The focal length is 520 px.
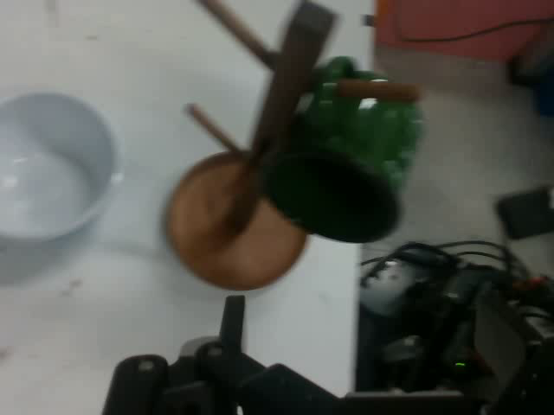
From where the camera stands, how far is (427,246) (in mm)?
1029

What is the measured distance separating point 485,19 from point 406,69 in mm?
223

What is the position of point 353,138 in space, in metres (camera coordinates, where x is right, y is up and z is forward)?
(0.042, 0.038, 0.291)

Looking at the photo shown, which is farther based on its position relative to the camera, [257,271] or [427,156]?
[427,156]

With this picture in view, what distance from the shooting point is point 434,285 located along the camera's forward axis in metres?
0.947

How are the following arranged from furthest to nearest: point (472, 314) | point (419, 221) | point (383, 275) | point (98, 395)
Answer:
point (419, 221) → point (383, 275) → point (472, 314) → point (98, 395)

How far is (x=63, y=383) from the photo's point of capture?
1.504 ft

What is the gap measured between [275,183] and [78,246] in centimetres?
25.0

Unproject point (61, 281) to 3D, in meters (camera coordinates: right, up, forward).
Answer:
(-0.199, -0.069, 0.487)

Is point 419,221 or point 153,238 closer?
point 153,238

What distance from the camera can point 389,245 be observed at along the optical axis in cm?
124.4

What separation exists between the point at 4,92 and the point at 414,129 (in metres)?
0.426

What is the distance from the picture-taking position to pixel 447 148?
1379 mm

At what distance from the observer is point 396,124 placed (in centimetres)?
30.5

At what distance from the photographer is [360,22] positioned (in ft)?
2.199

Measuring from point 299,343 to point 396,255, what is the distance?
56.8 centimetres

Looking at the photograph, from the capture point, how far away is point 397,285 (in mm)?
1025

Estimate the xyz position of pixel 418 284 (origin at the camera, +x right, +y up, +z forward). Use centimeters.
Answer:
(26.7, -14.7, 99.5)

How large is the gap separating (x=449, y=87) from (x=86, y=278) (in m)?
1.221

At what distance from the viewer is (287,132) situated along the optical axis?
322 mm

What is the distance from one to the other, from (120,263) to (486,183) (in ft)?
3.638

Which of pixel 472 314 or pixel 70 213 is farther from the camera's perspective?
pixel 472 314

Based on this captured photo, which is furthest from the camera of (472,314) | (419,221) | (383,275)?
(419,221)
